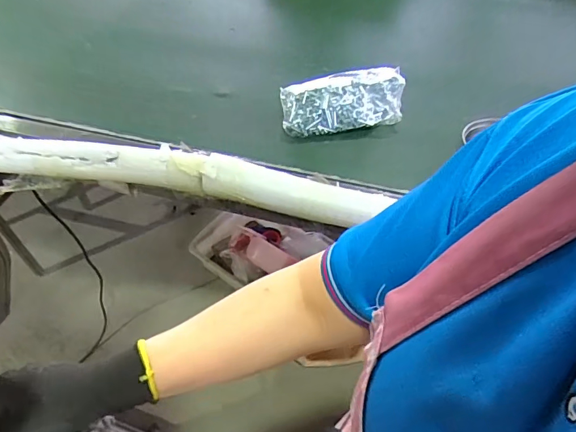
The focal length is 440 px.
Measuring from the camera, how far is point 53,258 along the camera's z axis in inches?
73.99

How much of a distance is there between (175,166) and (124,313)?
1.282 meters

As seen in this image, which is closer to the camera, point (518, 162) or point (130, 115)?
point (518, 162)

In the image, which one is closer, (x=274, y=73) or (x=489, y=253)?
(x=489, y=253)

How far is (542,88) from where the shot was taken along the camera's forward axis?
121.4 cm

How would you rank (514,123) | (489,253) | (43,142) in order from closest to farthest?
(489,253) → (514,123) → (43,142)

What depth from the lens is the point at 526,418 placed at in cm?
18.7

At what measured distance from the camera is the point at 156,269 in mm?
2003

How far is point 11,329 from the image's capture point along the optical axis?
1543 millimetres

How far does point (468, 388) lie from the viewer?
8.10 inches

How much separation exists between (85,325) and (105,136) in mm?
1057

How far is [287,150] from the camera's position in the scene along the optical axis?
93.5 centimetres

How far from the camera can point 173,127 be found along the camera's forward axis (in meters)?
1.022

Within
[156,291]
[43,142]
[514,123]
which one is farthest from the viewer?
[156,291]

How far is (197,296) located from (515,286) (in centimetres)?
165.2

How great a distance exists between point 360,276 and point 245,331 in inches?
4.45

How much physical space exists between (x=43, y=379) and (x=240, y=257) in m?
1.332

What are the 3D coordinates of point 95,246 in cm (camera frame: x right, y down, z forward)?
(-84.6, 13.6, 192.6)

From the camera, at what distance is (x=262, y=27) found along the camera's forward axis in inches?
54.36

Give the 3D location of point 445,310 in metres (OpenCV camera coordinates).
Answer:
(0.084, 0.051, 0.234)

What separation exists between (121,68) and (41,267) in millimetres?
1039

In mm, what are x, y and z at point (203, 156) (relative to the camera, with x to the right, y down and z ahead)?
(-169, -120, 881)
